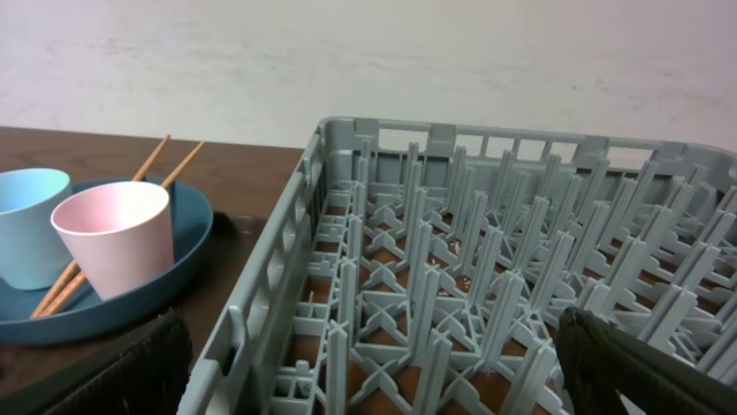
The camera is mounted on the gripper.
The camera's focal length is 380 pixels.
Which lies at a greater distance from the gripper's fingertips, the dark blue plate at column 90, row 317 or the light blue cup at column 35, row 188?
the light blue cup
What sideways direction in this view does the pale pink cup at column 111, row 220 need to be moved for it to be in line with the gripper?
right
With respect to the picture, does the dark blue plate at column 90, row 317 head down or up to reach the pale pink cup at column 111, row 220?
up
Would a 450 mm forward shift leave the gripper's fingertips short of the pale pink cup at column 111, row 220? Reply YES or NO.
NO
